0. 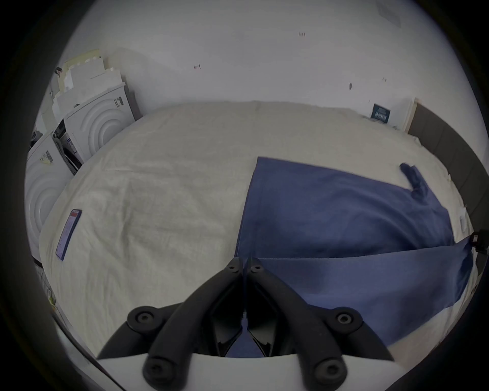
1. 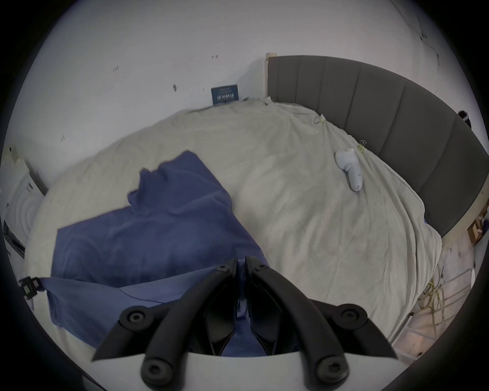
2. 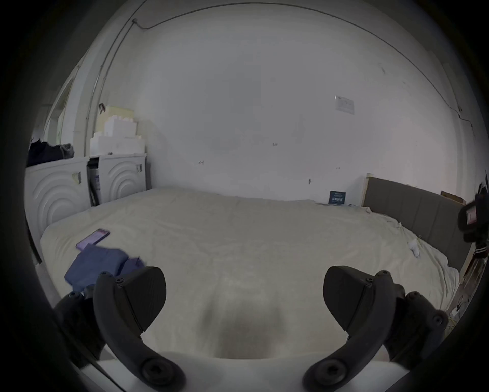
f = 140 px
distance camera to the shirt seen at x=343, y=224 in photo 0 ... 18.1 centimeters.
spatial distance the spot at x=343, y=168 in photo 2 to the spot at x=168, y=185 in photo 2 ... 169.2 centimeters.
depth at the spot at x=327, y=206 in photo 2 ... 102.7 centimeters.
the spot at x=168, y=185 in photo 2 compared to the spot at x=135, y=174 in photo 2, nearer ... The spot at x=135, y=174 in photo 2.
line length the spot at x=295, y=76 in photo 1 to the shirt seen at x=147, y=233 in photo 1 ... 79.2 centimeters.
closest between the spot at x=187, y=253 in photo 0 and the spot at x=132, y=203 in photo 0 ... The spot at x=187, y=253 in photo 0.
